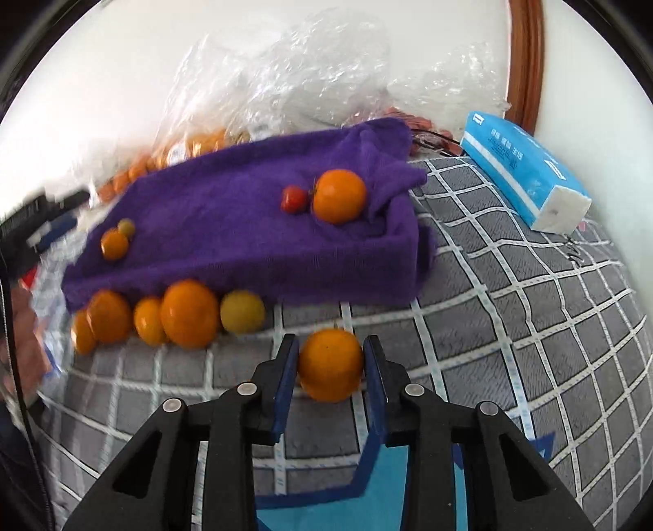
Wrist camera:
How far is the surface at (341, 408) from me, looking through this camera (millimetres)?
110 mm
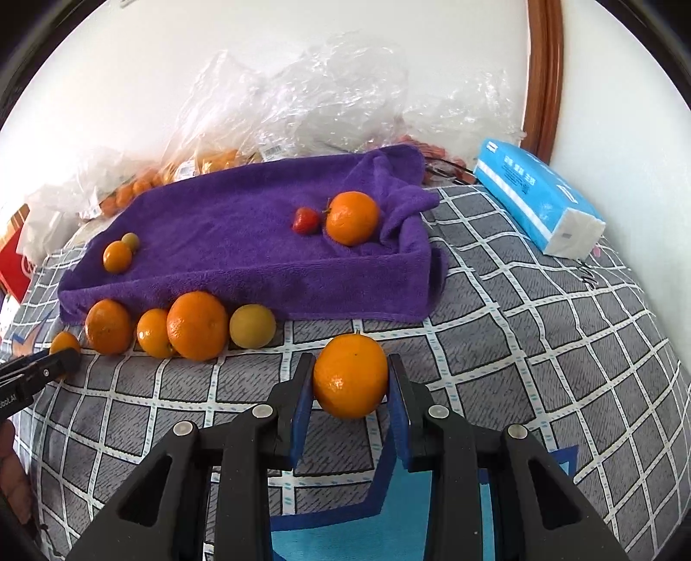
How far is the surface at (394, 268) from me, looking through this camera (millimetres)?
143 mm
